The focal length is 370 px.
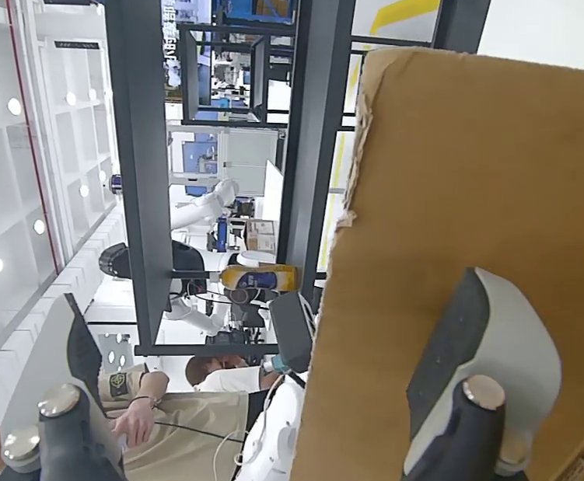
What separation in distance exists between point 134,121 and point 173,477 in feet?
2.57

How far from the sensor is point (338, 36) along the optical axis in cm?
59.6

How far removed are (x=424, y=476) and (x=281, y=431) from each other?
42.3 cm

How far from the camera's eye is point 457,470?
0.202 ft

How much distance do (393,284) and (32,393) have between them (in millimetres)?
98

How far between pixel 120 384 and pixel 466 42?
1197mm

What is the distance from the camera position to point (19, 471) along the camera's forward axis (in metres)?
0.07

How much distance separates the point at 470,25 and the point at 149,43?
677mm

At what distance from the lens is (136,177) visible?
0.61m

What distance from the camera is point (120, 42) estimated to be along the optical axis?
0.54 meters

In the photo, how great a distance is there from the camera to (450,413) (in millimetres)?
69

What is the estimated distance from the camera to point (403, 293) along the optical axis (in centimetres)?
11.5

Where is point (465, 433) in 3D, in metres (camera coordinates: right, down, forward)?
(0.030, 0.034, 0.065)

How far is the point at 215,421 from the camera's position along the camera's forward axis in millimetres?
925

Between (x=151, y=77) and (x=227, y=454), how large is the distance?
2.782 ft

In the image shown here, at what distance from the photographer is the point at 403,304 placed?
0.12 m

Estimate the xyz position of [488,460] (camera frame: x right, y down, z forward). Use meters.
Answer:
(0.034, 0.038, 0.063)

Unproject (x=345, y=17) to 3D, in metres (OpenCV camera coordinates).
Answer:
(0.080, -0.336, 0.585)
